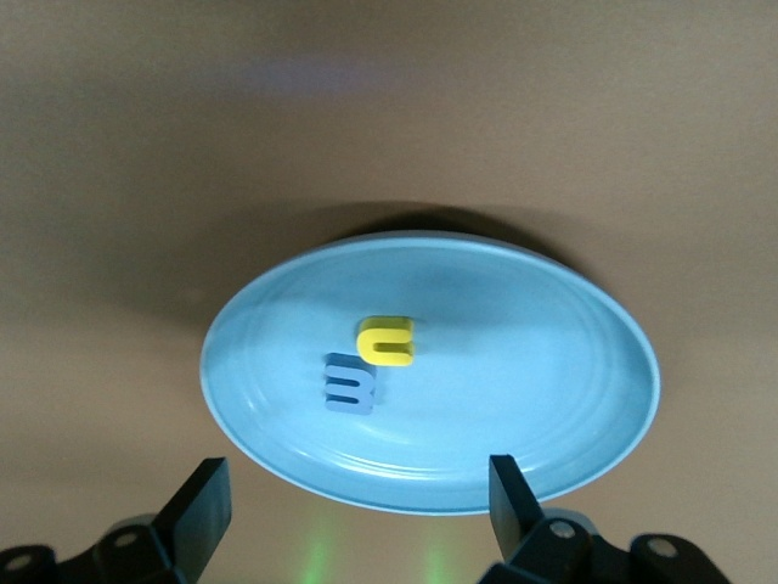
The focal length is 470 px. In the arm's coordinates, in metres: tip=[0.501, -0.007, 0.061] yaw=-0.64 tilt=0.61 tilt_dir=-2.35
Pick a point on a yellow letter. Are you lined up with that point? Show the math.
Yellow letter: at (385, 338)
Going straight down, the gripper lands at: (377, 353)
Error right in the image: about 0.004 m
Error up in the image: about 0.008 m
Image right, in the arm's axes = (cos(yaw), sin(yaw)) = (cos(-0.64), sin(-0.64)) = (0.802, -0.597)
Image up, in the arm's axes = (-sin(yaw), cos(yaw)) = (0.597, 0.802)
Move = error right * image right + error up * image up = 0.004 * (0.802, -0.597) + 0.008 * (0.597, 0.802) = (0.008, 0.004) m
Goal = tip + move = (0.501, -0.007) + (0.008, 0.004) = (0.509, -0.003) m
Length of the move = sqrt(0.008^2 + 0.004^2) = 0.009 m
Lined up (within 0.02 m)? 0.009 < 0.02, so yes
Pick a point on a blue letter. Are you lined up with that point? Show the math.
Blue letter: at (353, 383)
Going straight down, the gripper lands at: (377, 353)
Error right in the image: about -0.012 m
Error up in the image: about -0.027 m
Image right, in the arm's axes = (cos(yaw), sin(yaw)) = (cos(-0.64), sin(-0.64)) = (0.802, -0.597)
Image up, in the arm's axes = (-sin(yaw), cos(yaw)) = (0.597, 0.802)
Move = error right * image right + error up * image up = -0.012 * (0.802, -0.597) + (-0.027) * (0.597, 0.802) = (-0.026, -0.014) m
Goal = tip + move = (0.501, -0.007) + (-0.026, -0.014) = (0.475, -0.021) m
Length of the move = sqrt((-0.026)^2 + (-0.014)^2) = 0.030 m
Lined up (within 0.02 m)? 0.030 >= 0.02, so no
